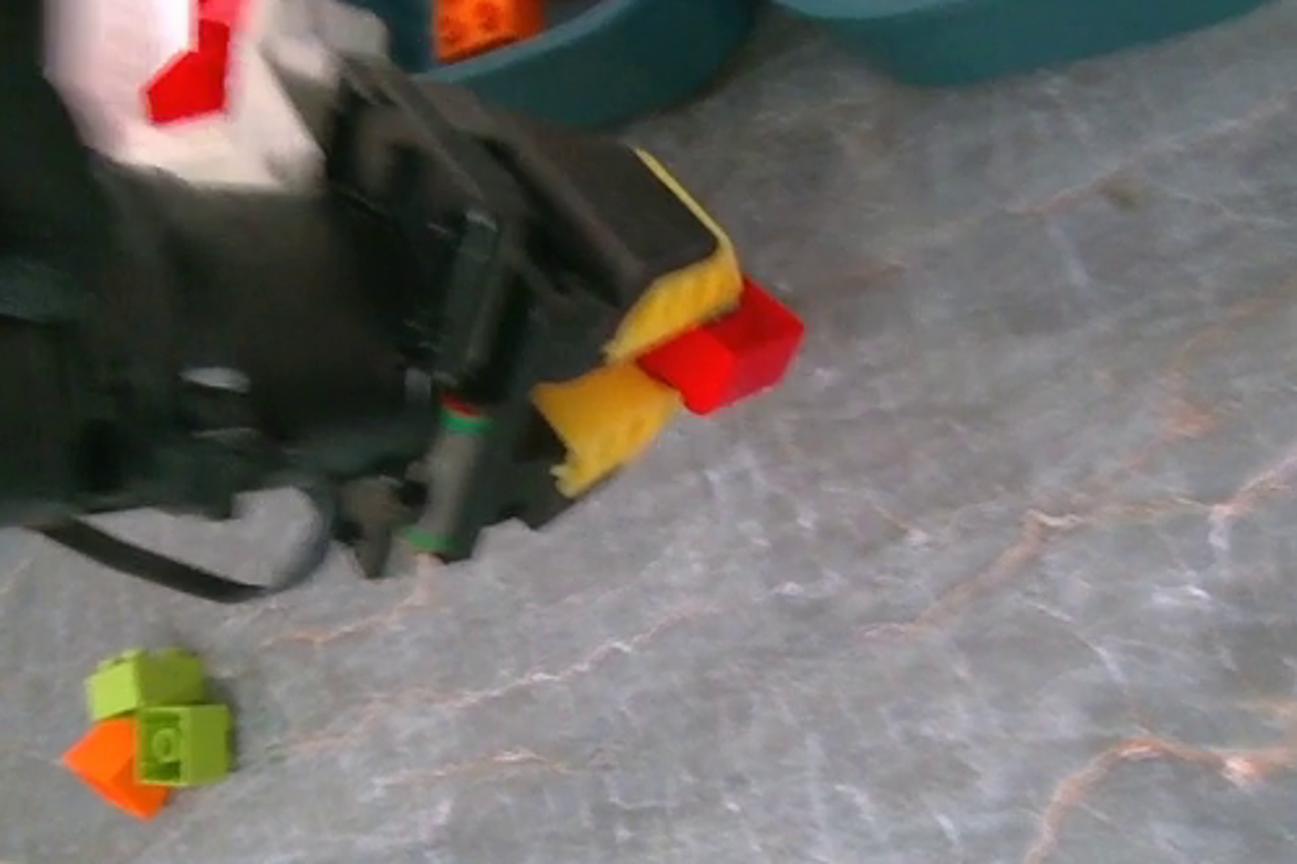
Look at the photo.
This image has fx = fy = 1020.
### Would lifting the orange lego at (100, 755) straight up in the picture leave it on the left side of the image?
yes

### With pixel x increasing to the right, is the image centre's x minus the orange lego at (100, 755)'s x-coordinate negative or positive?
positive

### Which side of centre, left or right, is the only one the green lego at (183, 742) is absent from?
right

